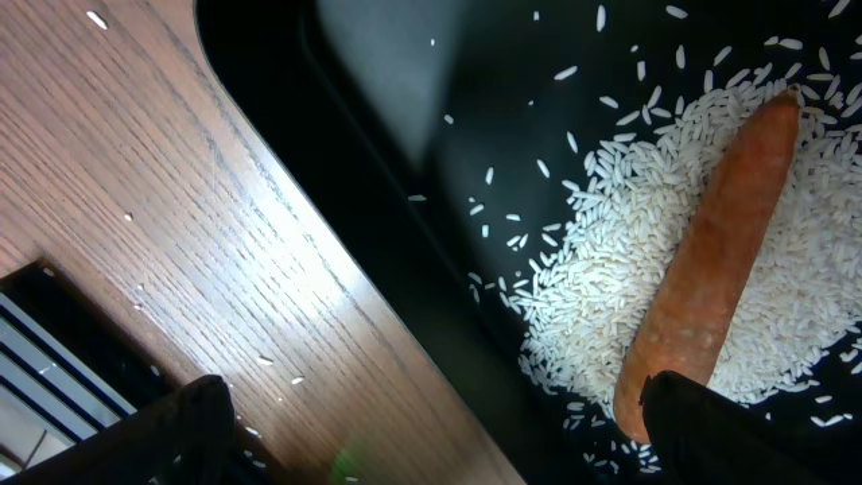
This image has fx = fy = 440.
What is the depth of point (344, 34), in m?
0.138
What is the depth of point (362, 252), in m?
0.131
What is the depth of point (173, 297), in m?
0.197
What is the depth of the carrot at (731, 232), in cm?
14.9
